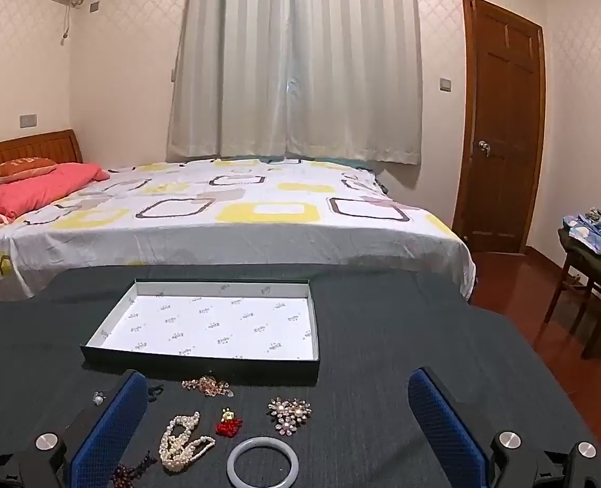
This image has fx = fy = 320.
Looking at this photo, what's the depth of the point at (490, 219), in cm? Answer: 219.7 cm
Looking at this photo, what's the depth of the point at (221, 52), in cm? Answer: 175.6 cm
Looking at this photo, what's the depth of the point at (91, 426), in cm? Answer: 6.2 cm
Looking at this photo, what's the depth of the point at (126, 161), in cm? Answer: 203.8 cm
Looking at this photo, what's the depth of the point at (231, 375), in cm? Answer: 36.3 cm
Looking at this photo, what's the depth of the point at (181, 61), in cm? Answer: 177.1 cm
